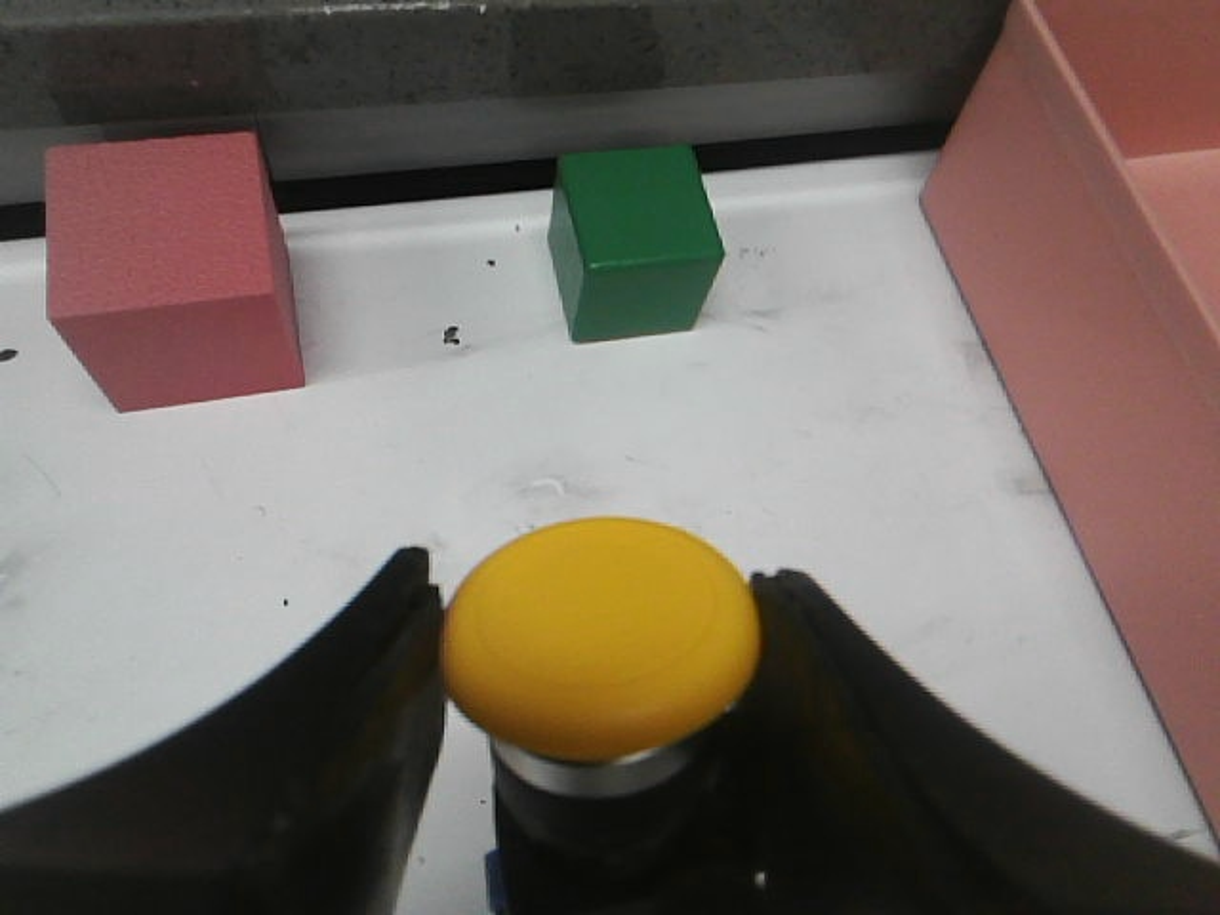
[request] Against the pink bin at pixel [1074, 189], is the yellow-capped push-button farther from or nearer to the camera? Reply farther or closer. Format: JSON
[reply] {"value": "closer"}
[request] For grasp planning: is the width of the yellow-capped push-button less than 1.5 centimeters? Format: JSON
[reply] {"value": false}
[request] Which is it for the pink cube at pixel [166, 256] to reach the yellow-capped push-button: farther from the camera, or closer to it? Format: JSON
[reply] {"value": "closer"}
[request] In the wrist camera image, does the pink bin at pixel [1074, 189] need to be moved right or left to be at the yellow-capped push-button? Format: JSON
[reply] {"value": "left"}
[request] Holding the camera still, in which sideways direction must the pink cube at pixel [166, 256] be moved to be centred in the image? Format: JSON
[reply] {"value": "right"}
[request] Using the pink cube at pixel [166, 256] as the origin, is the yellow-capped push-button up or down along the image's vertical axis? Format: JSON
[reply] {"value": "down"}
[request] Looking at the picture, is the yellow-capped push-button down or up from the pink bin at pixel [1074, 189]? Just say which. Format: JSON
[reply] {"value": "down"}
